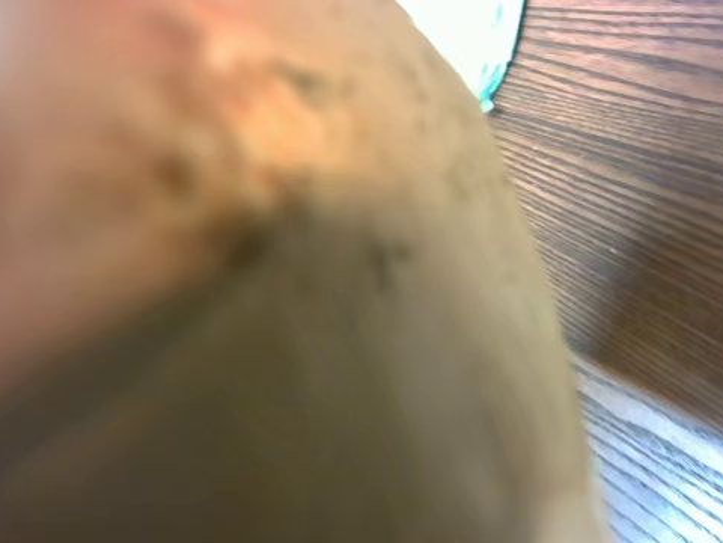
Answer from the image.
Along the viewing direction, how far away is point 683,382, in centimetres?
about 18.7 cm
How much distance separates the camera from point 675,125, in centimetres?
about 18.3 cm
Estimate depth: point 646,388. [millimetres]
about 199 mm
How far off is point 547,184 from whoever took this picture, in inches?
about 9.3 in
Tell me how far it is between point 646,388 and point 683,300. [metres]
about 0.041 m
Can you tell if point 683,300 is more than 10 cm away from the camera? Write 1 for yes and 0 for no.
1
